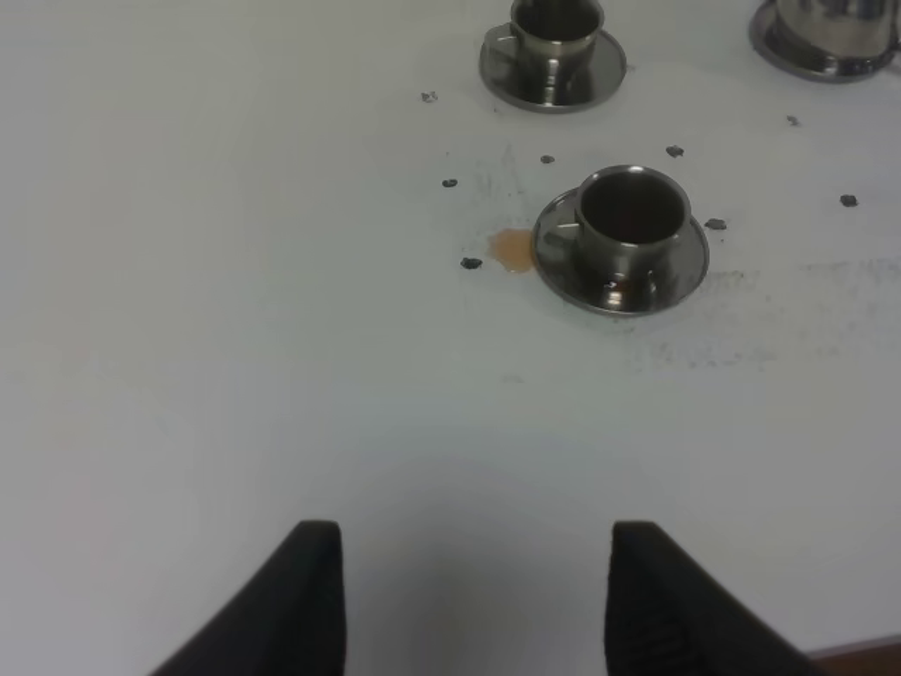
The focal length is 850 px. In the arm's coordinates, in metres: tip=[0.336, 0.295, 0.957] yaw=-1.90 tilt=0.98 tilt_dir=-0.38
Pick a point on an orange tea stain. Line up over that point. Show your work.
Orange tea stain: at (511, 245)
Going straight down, the gripper lands: below the picture
Gap right in the picture ~ 0.045 m
Gap up in the picture ~ 0.254 m
Picture right, in the arm's axes = (cos(yaw), sin(yaw)) = (cos(-1.90), sin(-1.90)) = (-0.323, -0.946)
Picture up, in the arm's axes = (-sin(yaw), cos(yaw)) = (0.946, -0.323)
Move = gap right * picture right + gap up * picture up = 0.045 * (-0.323, -0.946) + 0.254 * (0.946, -0.323) = (0.226, -0.125) m
Goal = tip + move = (0.336, 0.295) + (0.226, -0.125) = (0.562, 0.170) m
Distance to move = sqrt(0.226**2 + (-0.125)**2) = 0.258 m
Lined up to begin with (within 0.02 m)? 0.258 >= 0.02, so no
